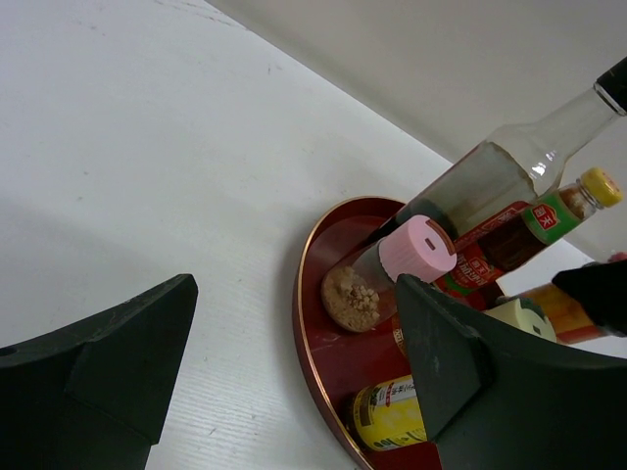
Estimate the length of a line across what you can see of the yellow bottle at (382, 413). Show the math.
Real size ~ 4.3 cm
Opposite edges: (376, 386), (391, 449)
Apparent size = sqrt((391 - 376)**2 + (449 - 386)**2) = 65 px
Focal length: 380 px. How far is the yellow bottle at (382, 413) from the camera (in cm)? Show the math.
Depth = focal length * real size / apparent size = 380 * 4.3 / 65 = 25.1 cm
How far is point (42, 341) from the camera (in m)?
0.08
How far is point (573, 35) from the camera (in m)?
0.49
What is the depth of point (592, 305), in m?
0.32
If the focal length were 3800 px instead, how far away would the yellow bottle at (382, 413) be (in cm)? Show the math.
Depth = focal length * real size / apparent size = 3800 * 4.3 / 65 = 251.4 cm
